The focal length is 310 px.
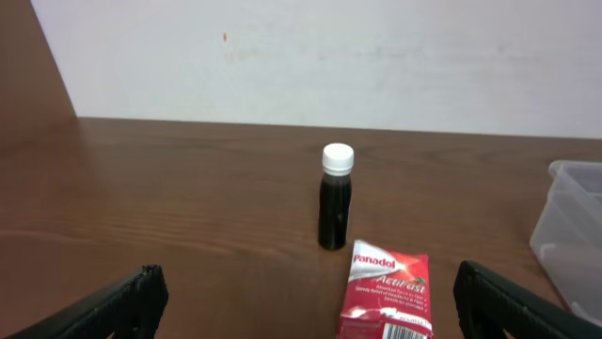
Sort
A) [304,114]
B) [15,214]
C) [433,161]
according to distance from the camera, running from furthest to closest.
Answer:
[304,114] → [433,161] → [15,214]

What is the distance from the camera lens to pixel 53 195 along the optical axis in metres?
0.418

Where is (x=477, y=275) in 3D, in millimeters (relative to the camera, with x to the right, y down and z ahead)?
(48, 29, 84)

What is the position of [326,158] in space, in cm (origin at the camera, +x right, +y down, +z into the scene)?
(2.2, -1.1, 28.7)

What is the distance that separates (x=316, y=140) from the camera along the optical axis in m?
0.570

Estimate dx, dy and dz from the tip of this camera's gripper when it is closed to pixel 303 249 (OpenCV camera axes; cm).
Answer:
(0.1, 5.3, 24.1)

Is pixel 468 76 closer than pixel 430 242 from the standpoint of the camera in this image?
No

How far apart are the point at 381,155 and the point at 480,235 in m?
0.207

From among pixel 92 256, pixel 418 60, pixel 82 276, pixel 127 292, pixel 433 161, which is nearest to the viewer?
pixel 127 292

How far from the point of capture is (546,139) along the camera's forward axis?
1.902 ft

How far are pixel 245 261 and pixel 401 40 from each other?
44.8 cm

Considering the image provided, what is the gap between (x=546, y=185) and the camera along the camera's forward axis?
0.447 metres

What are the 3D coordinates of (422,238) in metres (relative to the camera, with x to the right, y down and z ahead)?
(0.137, 0.079, 0.350)

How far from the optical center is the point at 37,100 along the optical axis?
58.4 cm

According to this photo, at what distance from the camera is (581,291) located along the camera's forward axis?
255 mm

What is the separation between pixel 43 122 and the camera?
59.9cm

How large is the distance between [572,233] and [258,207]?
32.4 centimetres

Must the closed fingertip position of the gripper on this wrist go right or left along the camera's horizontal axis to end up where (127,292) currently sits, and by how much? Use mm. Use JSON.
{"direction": "left", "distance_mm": 43}

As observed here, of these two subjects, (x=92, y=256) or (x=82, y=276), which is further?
(x=92, y=256)

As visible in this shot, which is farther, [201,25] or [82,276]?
[201,25]

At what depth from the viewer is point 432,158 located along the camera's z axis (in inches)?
20.28

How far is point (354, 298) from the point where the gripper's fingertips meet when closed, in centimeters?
16.9

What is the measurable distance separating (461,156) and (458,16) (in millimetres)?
233

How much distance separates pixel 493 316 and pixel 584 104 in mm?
684

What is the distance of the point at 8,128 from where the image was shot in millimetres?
538

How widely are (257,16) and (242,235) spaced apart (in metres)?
0.390

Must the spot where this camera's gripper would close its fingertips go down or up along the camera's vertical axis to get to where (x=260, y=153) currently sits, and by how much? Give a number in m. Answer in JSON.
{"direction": "up", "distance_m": 0.063}
